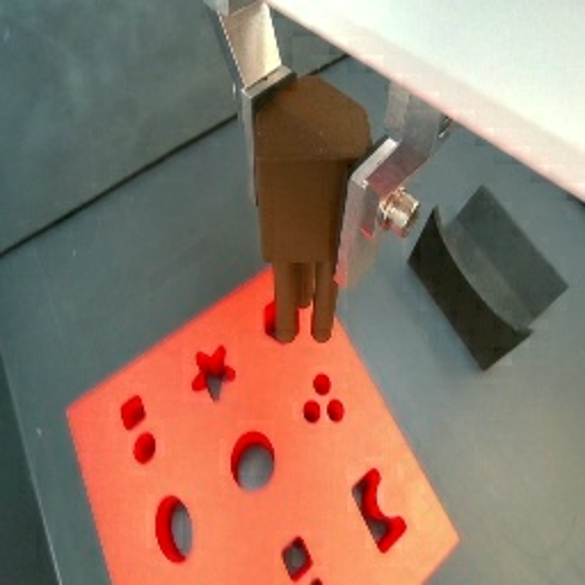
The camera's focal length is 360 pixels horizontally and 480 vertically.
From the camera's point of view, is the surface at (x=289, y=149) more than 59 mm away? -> Yes.
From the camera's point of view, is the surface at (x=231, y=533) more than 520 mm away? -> No.
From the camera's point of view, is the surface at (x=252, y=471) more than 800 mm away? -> No.
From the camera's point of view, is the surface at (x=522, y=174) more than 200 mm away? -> Yes.
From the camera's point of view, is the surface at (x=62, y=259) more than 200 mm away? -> Yes.
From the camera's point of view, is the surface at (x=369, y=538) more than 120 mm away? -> Yes.
